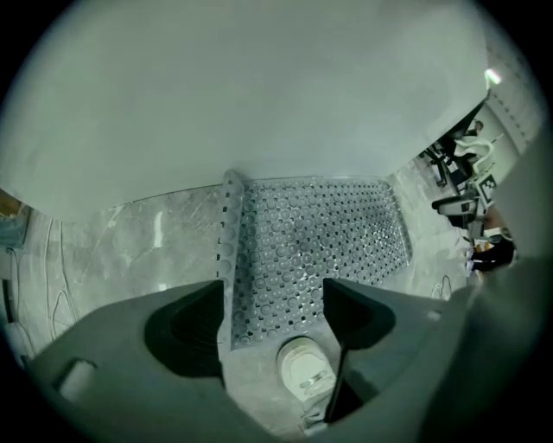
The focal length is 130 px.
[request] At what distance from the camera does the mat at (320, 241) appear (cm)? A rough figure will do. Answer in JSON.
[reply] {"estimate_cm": 30}
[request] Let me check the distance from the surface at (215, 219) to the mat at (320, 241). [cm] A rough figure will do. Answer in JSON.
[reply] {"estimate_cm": 25}
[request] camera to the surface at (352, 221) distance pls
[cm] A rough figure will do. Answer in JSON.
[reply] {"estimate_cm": 34}
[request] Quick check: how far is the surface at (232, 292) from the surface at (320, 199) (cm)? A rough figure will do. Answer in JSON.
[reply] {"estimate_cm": 30}
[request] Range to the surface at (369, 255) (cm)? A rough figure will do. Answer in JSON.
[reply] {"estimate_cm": 32}
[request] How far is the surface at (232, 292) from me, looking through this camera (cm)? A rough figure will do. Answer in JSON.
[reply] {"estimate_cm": 19}
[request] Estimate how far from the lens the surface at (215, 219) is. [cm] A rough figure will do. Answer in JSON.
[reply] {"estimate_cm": 27}
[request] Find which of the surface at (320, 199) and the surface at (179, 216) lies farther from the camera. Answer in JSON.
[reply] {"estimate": "surface at (320, 199)"}
